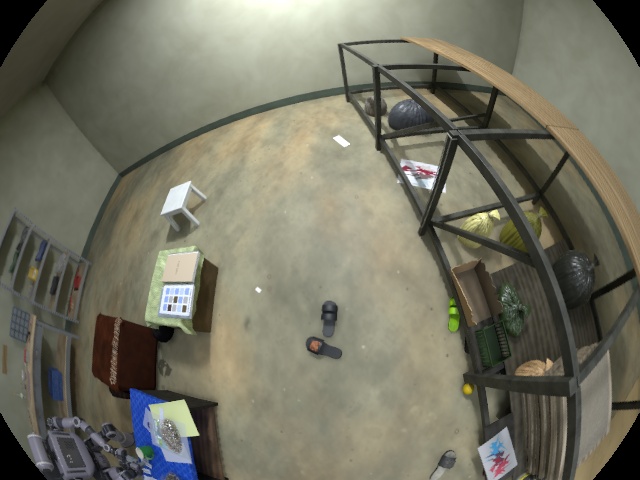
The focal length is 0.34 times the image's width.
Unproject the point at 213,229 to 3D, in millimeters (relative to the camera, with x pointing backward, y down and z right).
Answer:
(-1727, -90, -914)

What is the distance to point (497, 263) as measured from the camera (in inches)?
44.92

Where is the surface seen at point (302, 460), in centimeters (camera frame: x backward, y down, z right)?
(-79.8, 126.7, -10.1)

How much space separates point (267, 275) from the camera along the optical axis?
1426mm

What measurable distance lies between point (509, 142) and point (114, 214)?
18.267ft

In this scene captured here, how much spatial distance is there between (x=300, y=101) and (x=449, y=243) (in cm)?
258.1

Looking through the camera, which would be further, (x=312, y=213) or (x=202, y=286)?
(x=312, y=213)

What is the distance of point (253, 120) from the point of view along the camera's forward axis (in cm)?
258.3

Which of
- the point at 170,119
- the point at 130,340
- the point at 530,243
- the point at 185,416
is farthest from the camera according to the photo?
the point at 170,119

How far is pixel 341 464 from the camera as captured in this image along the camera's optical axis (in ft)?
2.49

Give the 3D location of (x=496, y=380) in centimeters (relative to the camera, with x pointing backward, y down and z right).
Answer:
(-56.9, 59.0, 74.1)

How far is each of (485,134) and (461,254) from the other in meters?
0.82

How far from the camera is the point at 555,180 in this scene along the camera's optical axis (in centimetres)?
130.7

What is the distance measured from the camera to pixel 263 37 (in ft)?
5.66

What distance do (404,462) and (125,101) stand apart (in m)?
4.87

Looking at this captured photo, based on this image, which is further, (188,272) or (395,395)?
(188,272)

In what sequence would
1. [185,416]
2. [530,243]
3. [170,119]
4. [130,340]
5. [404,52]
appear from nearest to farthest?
[530,243], [185,416], [130,340], [404,52], [170,119]

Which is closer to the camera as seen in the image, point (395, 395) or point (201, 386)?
point (395, 395)

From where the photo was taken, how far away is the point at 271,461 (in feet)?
2.64

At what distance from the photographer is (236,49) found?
179.6 centimetres

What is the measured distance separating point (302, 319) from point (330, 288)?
0.831ft

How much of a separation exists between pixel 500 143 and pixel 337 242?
1.91 metres

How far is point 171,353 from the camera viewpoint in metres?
1.24
